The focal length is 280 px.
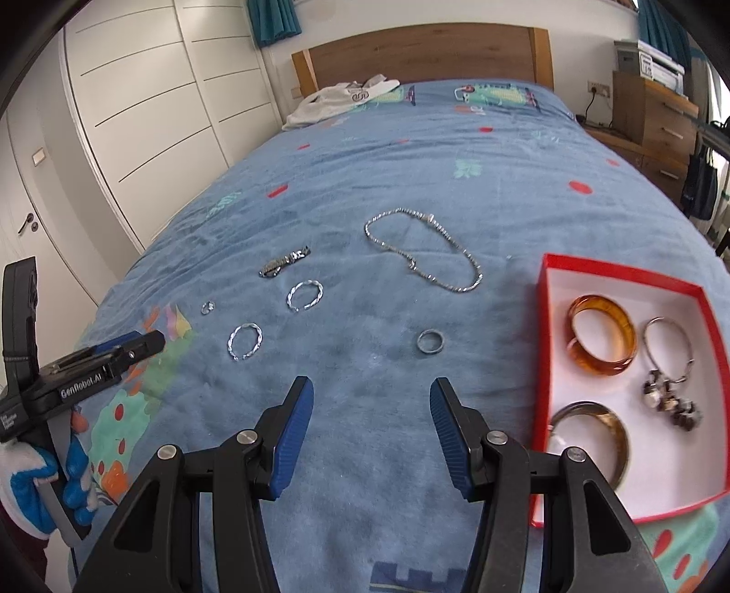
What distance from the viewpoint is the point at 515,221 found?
29.3 centimetres

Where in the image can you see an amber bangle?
(602, 340)

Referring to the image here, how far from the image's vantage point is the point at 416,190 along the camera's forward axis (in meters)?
0.38

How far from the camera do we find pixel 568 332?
0.19m

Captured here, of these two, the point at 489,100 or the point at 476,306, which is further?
the point at 489,100

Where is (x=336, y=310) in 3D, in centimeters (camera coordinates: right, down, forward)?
(-3.1, 0.0, 25.6)

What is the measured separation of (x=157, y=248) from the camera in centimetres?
55.5

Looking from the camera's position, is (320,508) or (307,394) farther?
(320,508)

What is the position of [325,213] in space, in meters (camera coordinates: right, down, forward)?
(-0.065, -0.138, 0.378)

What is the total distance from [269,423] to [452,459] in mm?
60

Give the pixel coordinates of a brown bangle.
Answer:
(589, 439)

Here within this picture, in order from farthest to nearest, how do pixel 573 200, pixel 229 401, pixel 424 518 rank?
pixel 573 200
pixel 229 401
pixel 424 518

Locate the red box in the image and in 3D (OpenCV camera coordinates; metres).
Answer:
(543, 346), at (0.121, 0.025, 0.171)

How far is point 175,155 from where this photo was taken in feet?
3.06

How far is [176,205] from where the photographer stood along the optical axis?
40.01 inches

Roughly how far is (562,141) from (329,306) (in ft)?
2.46

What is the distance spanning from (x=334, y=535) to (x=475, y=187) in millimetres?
434

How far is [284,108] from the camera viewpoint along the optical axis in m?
1.59

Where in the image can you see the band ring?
[430, 342]

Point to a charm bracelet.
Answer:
[669, 365]

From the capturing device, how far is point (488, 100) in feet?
2.86

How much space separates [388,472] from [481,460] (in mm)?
108
